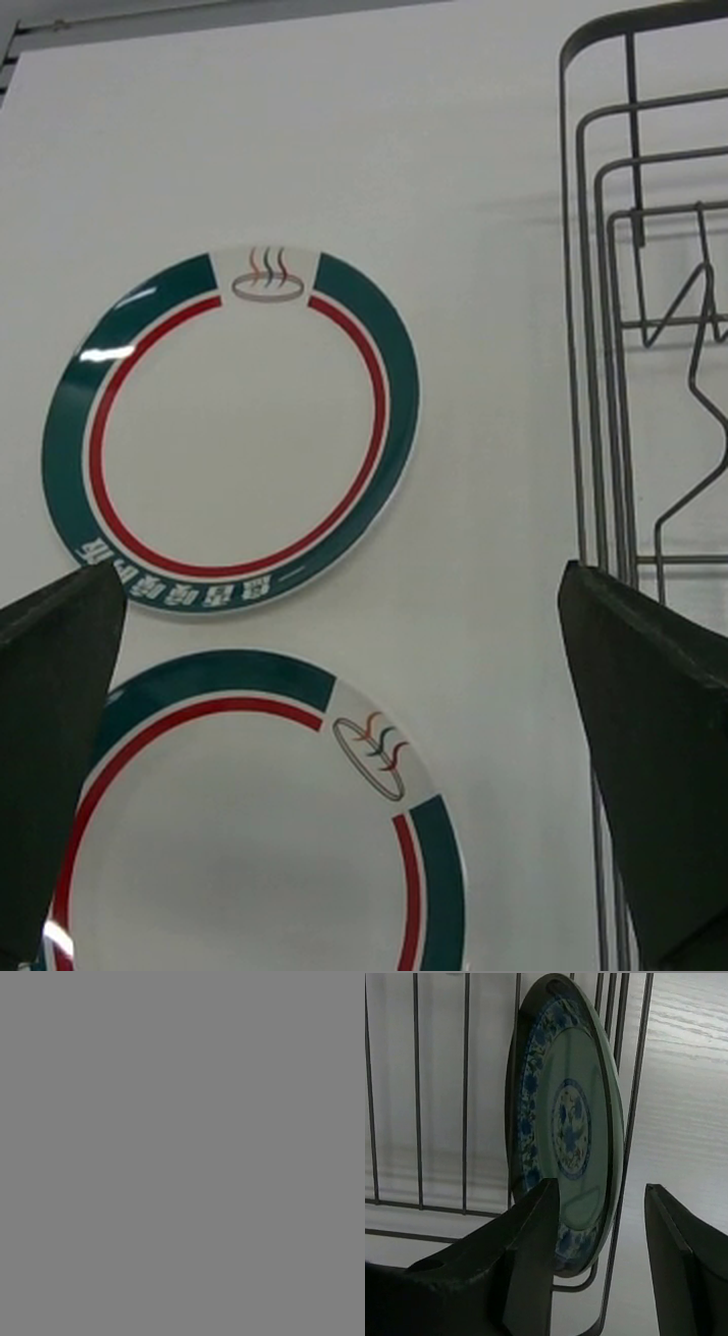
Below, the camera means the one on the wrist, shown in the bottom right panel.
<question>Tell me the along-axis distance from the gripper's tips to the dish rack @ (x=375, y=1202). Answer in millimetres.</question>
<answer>About 69 millimetres.</answer>
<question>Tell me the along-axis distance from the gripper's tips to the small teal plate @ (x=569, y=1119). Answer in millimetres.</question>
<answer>About 56 millimetres.</answer>
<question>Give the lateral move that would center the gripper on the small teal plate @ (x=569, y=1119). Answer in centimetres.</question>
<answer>Maybe 1.5 centimetres to the left.</answer>
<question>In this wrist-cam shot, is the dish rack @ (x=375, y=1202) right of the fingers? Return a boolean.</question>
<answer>False</answer>
